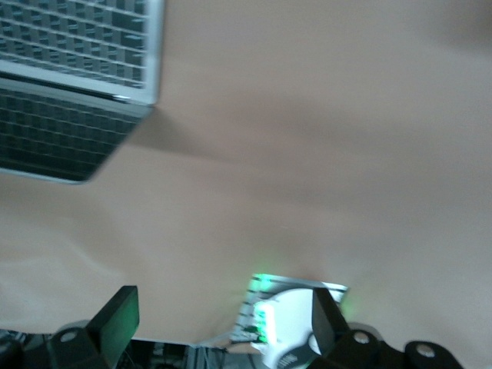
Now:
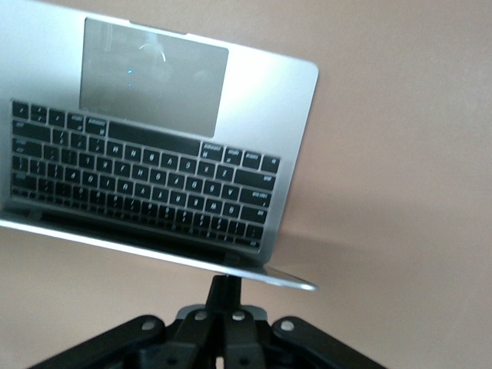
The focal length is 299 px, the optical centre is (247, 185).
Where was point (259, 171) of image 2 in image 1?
[130, 12]
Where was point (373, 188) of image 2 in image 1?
[235, 31]
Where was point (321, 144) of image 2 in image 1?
out of view
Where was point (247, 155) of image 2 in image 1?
out of view
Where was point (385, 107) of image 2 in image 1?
out of view
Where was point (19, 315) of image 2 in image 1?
out of view
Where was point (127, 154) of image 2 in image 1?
out of view
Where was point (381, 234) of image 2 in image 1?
[247, 75]
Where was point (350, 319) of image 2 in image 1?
[229, 152]
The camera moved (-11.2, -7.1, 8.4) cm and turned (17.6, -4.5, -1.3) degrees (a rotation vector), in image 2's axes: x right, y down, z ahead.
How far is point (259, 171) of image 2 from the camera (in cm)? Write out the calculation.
Same point in image 1: (130, 12)
Lens distortion: small
With the camera's turn undone = (130, 12) rotated by (-17.6, 4.5, 1.3) degrees = (170, 120)
Shift in x = 170 − 259 = -89 px
Pixels from centre = 170 − 247 = -77 px
Depth = (focal length × move right − pixels from centre × move ahead) / shift = (299 × (-11.2) − (-77) × 8.4) / (-89) = (-3348.8 − (-646.8)) / (-89) = -2702 / (-89) = 30.4 cm
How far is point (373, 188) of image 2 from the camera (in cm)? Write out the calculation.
Same point in image 1: (235, 31)
Lens distortion: small
With the camera's turn undone = (235, 31) rotated by (-17.6, 4.5, 1.3) degrees = (261, 134)
Shift in x = 261 − 373 = -112 px
Pixels from centre = 261 − 247 = 14 px
Depth = (focal length × move right − pixels from centre × move ahead) / shift = (299 × (-11.2) − 14 × 8.4) / (-112) = (-3348.8 − 117.6) / (-112) = -3466.4 / (-112) = 30.9 cm
